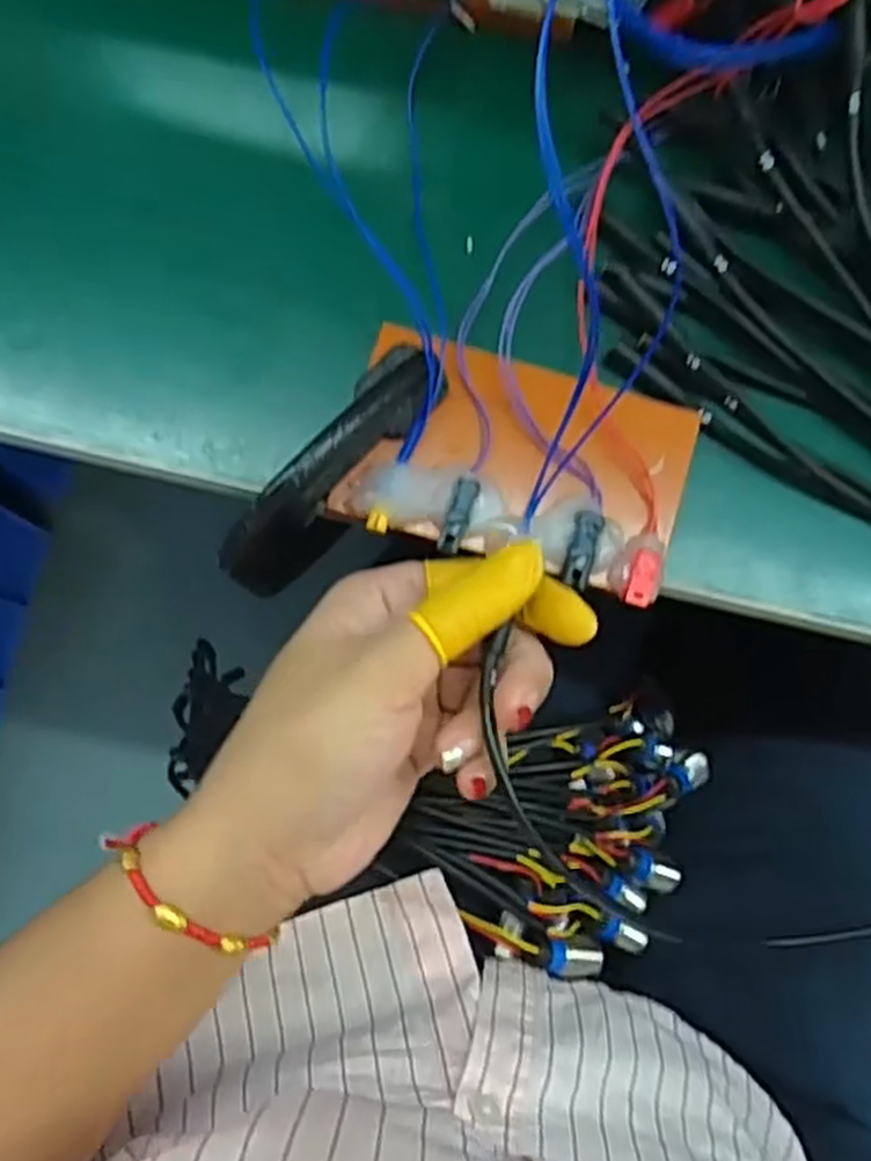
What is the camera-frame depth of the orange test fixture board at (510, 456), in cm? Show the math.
Edge pixels: (369, 359), (693, 454)
Actual size across the line of sight: about 11.8 cm
Size in the image = sqrt((693 - 369)^2 + (454 - 359)^2) = 338 px
Focal length: about 910 px
Distance from the camera = focal length * actual size / size in the image = 910 * 11.8 / 338 = 31.8 cm
